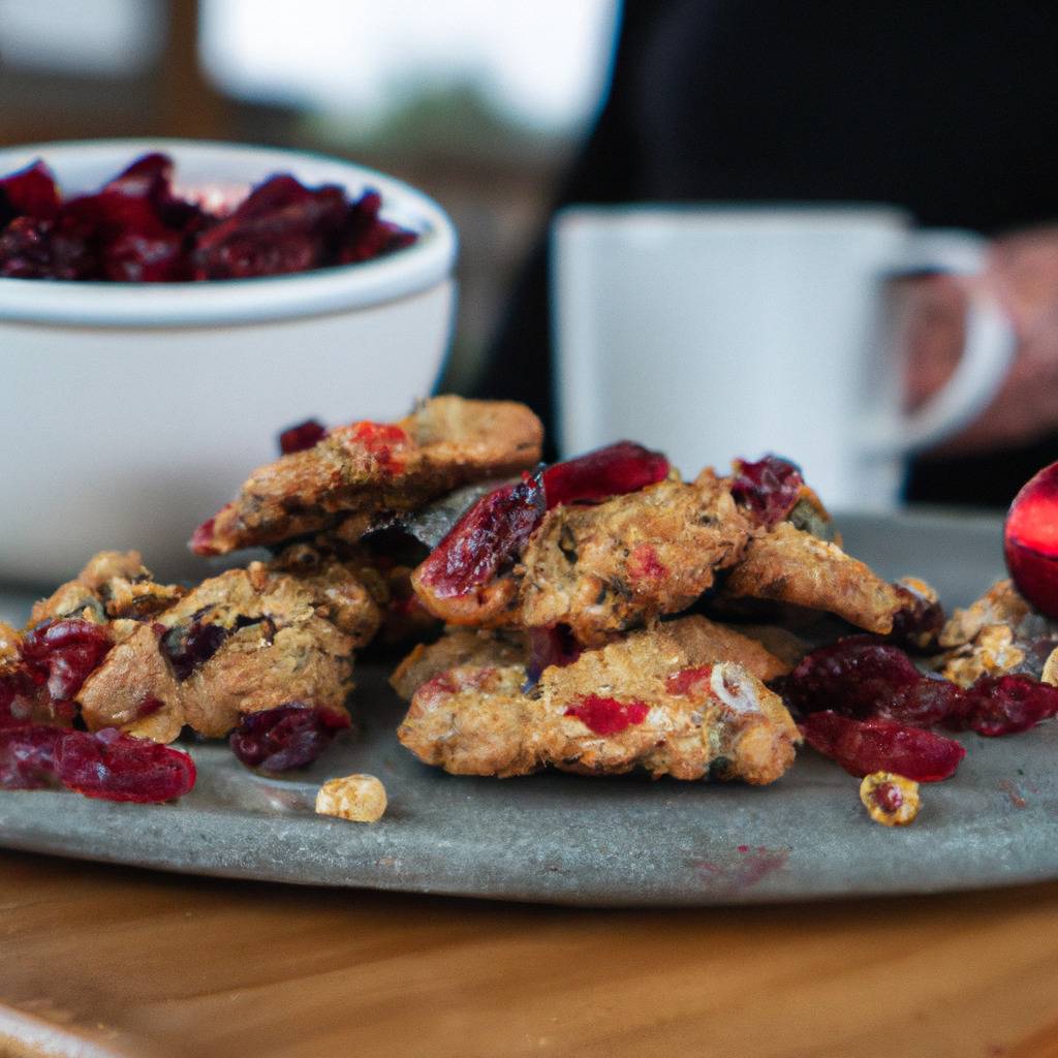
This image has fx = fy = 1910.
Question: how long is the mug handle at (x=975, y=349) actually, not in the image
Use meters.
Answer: 0.054

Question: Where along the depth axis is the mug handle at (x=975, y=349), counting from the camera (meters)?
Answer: 0.506

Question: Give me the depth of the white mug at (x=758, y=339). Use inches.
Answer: 20.1

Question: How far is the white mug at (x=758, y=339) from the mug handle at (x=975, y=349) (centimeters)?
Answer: 5.7

